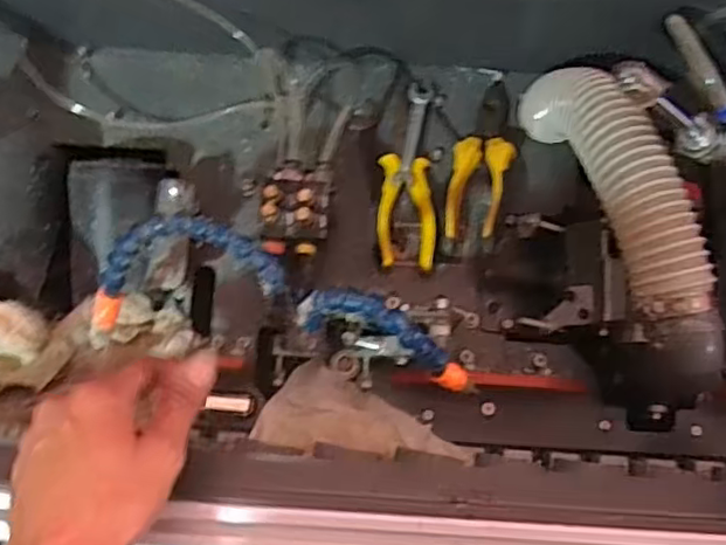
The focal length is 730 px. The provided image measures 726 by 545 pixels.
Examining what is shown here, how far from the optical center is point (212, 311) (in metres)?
0.604

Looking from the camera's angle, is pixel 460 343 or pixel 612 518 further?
pixel 460 343

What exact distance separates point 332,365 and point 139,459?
22.0 cm

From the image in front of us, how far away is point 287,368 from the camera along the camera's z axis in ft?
1.957

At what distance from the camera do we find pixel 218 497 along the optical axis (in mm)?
436

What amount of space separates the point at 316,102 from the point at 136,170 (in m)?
0.167

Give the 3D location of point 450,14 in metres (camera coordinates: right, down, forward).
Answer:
(0.074, -0.219, 0.619)

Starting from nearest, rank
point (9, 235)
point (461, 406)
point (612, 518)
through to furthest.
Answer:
point (612, 518)
point (9, 235)
point (461, 406)

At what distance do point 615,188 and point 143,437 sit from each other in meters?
0.349

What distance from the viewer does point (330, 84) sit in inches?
25.31

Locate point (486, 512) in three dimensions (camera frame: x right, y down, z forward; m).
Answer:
(0.078, 0.152, 0.455)

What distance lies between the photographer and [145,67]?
652 mm

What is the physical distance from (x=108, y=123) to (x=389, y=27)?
25.6cm

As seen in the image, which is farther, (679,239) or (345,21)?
(345,21)

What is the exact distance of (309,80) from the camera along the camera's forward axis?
2.101 feet

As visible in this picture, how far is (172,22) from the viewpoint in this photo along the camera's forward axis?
0.645 metres

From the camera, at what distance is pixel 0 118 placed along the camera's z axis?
2.120 ft

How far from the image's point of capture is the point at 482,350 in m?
0.590

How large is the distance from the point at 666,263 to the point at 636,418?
0.158m

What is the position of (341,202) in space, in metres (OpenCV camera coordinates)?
(-0.018, -0.061, 0.638)

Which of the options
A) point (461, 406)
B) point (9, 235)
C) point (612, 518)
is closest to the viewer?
point (612, 518)

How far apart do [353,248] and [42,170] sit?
0.833 feet

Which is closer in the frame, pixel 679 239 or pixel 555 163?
pixel 679 239
